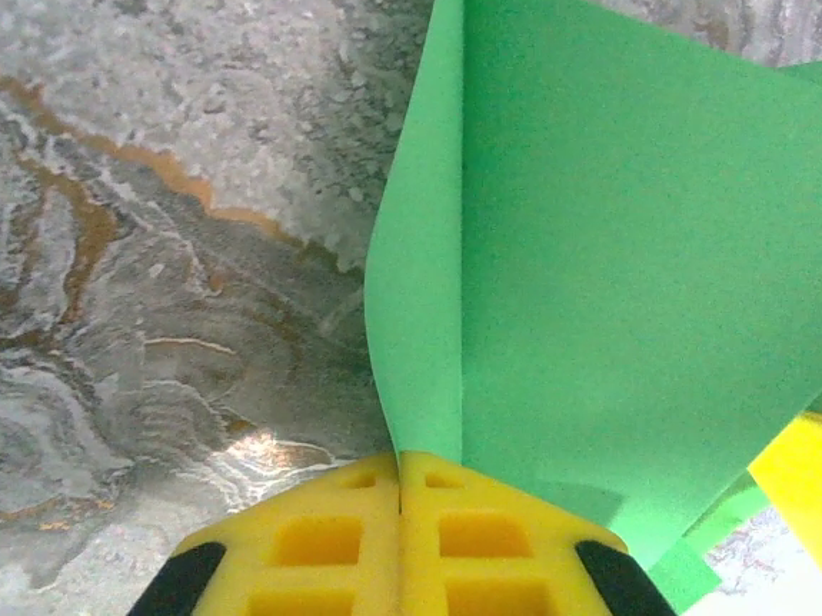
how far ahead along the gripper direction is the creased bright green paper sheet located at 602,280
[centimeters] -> 2.3
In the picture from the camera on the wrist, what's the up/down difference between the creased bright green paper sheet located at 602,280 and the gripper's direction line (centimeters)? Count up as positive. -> 2.7
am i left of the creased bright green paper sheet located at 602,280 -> Yes.
